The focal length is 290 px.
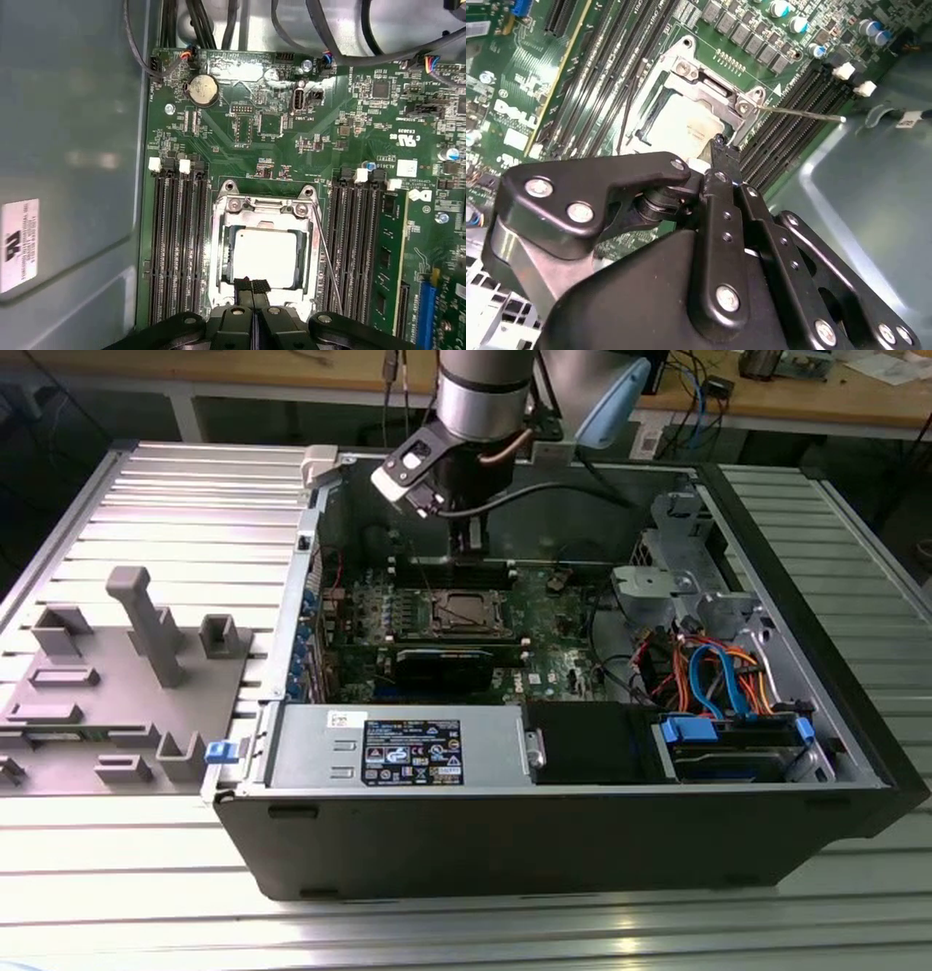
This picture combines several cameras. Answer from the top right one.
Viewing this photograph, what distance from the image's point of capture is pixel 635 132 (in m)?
0.19

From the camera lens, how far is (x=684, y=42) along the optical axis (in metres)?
0.17

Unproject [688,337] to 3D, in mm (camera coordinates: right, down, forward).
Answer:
(-2, 33, 58)

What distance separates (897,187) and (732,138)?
101 millimetres

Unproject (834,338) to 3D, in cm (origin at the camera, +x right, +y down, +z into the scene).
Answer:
(3.2, 3.8, 6.6)

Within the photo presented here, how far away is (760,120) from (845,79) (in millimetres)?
57

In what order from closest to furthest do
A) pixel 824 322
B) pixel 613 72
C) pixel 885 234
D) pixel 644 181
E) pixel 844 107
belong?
pixel 824 322, pixel 644 181, pixel 885 234, pixel 613 72, pixel 844 107

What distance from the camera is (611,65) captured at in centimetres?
17.4

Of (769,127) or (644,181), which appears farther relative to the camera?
(769,127)

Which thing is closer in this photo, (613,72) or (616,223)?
(616,223)

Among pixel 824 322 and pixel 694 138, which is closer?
pixel 824 322

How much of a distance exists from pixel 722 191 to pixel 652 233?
150 mm

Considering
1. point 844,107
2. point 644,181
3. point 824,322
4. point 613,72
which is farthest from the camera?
point 844,107

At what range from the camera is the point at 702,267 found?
6.9 cm

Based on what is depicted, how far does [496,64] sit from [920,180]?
0.24m

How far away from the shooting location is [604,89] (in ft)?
0.59

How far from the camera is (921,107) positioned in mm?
158

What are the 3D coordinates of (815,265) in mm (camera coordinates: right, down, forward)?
(43, 33, 104)

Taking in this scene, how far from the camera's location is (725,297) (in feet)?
0.21

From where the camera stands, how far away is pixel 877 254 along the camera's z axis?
0.470 feet

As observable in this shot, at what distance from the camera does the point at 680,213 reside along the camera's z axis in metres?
0.11

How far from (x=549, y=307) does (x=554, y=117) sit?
14.7cm

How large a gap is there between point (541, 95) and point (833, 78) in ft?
0.61
